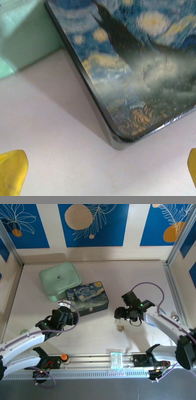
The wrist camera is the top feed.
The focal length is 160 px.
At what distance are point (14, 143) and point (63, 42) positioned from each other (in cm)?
14.0

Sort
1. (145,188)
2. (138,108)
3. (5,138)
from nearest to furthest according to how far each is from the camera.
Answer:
1. (138,108)
2. (145,188)
3. (5,138)

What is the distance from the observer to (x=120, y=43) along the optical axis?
0.147 meters

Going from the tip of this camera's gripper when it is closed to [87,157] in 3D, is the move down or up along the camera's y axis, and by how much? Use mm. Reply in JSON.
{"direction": "down", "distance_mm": 36}

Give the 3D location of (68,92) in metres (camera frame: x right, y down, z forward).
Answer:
(-0.040, -0.007, 0.226)

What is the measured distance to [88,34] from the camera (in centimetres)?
15.3

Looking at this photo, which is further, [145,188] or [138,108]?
[145,188]

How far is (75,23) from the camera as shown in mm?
159

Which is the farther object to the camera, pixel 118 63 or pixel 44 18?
pixel 44 18

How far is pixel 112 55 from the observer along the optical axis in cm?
14.2

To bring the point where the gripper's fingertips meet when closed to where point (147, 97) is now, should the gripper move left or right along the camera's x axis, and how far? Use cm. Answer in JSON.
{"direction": "right", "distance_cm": 3.4}

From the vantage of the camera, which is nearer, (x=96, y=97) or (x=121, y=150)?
(x=96, y=97)

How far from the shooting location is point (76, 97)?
0.222 metres

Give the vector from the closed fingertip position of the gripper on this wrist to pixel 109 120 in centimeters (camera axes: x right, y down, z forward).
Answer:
(0.3, -1.8, 2.6)

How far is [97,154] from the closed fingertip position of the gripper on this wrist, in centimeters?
10.4

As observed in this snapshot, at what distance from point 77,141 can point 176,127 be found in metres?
0.126

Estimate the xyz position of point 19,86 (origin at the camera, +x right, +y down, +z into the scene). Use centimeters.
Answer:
(-11.1, -1.6, 23.2)

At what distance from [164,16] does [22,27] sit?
15.3 centimetres

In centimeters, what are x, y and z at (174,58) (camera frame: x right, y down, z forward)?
(6.8, -3.5, 13.8)

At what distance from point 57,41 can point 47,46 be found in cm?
1.6

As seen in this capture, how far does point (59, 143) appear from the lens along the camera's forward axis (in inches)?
7.85

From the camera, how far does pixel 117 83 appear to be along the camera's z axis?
0.131 metres

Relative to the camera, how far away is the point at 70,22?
0.160 m

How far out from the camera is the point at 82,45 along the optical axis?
148 mm

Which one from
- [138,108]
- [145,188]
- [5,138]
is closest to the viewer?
[138,108]

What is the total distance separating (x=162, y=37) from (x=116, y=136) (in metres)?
0.102

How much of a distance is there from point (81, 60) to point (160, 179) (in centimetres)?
15.6
